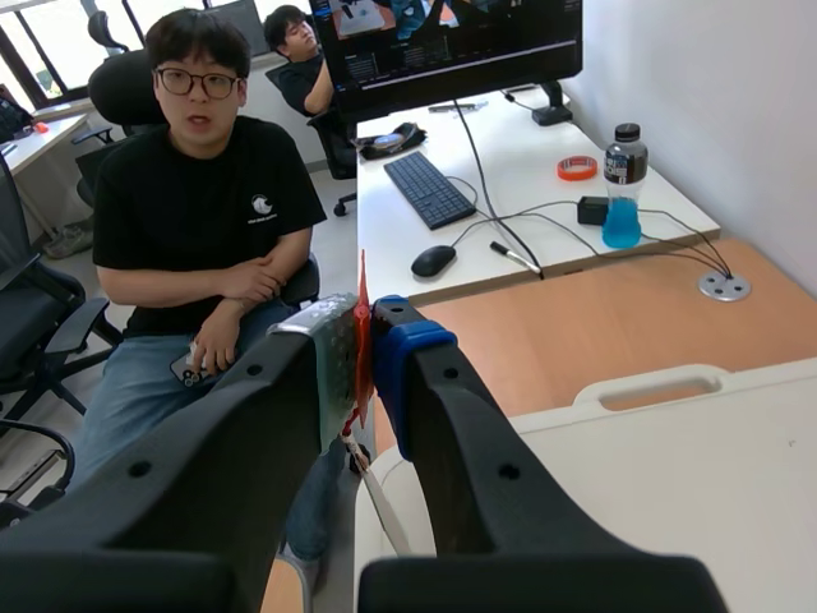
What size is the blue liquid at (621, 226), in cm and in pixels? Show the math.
Real size ≈ 9.3 cm
Edge pixels: (621, 198), (621, 248)
Apparent size = 248 - 198 = 50 px
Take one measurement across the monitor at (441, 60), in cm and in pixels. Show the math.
Real size ≈ 60.8 cm
Edge pixels: (327, 60), (581, 60)
Apparent size = 581 - 327 = 254 px
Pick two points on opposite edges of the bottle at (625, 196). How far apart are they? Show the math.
Real size ≈ 22.8 cm
Edge pixels: (623, 248), (628, 124)
Apparent size = √((628 - 623)² + (248 - 124)²) = 124 px
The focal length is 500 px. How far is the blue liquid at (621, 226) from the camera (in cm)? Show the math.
Depth = focal length × real size / apparent size = 500 × 9.3 / 50 = 93.0 cm
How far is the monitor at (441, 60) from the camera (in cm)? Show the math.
Depth = focal length × real size / apparent size = 500 × 60.8 / 254 = 119.7 cm
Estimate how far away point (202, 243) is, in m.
1.100
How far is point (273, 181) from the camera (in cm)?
114.0
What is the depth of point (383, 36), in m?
1.159
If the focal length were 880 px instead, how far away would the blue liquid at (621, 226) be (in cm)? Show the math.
Depth = focal length × real size / apparent size = 880 × 9.3 / 50 = 163.7 cm
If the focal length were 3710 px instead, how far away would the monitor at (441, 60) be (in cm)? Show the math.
Depth = focal length × real size / apparent size = 3710 × 60.8 / 254 = 888.1 cm
